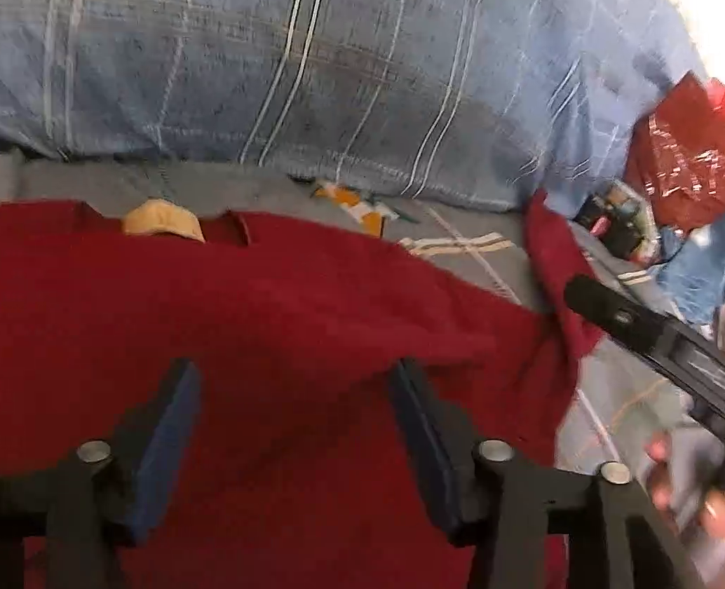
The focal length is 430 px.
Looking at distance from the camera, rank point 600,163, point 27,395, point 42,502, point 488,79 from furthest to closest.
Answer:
point 600,163
point 488,79
point 27,395
point 42,502

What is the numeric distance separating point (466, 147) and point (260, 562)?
0.38m

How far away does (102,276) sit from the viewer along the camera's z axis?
0.17m

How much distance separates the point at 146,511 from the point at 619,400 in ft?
1.34

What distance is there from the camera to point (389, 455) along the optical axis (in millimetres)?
189

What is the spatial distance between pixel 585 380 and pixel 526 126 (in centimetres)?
26.1

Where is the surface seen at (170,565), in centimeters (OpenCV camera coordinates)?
(-6.3, 9.8, 12.0)

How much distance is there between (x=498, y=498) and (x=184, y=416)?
0.243 ft

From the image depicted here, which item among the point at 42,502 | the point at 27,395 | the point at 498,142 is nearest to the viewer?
the point at 42,502

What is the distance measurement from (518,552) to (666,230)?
0.73 m

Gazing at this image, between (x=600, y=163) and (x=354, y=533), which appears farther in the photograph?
(x=600, y=163)

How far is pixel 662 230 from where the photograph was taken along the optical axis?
58.6 centimetres

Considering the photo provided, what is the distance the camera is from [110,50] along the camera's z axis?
188 mm

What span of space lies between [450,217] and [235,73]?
239 mm

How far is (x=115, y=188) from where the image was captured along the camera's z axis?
0.23m

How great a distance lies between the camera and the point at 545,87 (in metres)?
0.39

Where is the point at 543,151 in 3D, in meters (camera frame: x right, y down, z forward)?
(0.215, -0.159, 0.452)

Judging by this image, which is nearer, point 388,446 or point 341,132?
point 388,446

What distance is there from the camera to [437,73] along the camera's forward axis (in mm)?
326

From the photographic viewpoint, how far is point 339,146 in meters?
0.34

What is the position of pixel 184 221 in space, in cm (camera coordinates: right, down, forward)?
(-9.4, -3.8, 21.3)

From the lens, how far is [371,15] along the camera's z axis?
0.874ft

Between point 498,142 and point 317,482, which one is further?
point 498,142
